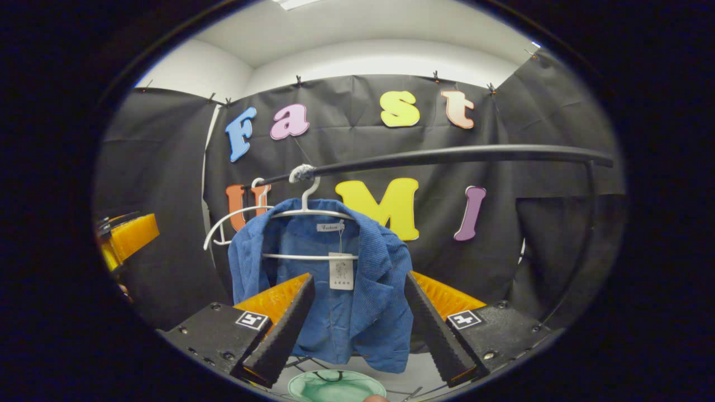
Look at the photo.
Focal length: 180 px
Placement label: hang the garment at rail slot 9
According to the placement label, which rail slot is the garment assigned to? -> Rail slot 9
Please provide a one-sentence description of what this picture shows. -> A fisheye view shows gripper jaws in front of a blue garment on a white hanger, which is suspended from a dark rail before a black backdrop decorated with colourful letters.
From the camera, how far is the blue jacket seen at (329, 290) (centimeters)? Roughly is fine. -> About 32 centimetres
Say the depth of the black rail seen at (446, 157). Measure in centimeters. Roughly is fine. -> About 15 centimetres
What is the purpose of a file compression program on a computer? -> It reduces the size of files so that they occupy less storage space.
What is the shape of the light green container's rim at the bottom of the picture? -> Rounded, like an oval
